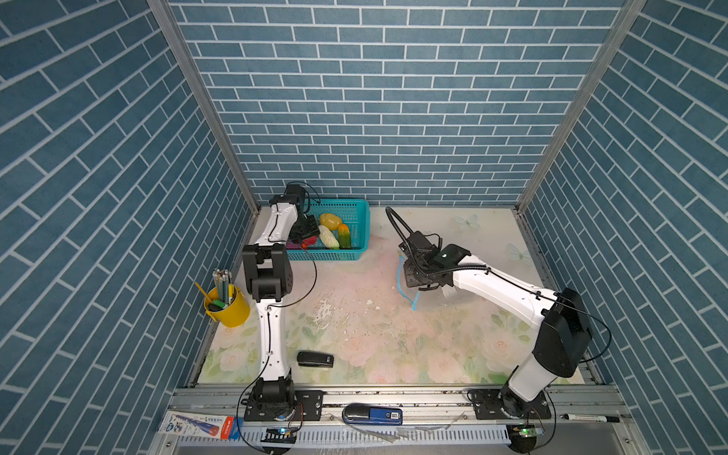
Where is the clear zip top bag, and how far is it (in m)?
(420, 298), 0.811 m
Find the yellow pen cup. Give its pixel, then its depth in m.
(237, 314), 0.823 m
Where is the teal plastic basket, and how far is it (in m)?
(355, 213), 1.144 m
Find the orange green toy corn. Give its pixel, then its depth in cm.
(343, 233), 108.0 cm
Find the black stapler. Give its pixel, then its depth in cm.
(305, 358), 79.9 cm
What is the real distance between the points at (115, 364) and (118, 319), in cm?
9.4
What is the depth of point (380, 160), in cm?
109.0
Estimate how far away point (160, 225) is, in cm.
72.2
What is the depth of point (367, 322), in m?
0.905
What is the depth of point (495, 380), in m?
0.803
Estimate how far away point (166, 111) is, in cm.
74.4
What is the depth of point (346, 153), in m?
1.066
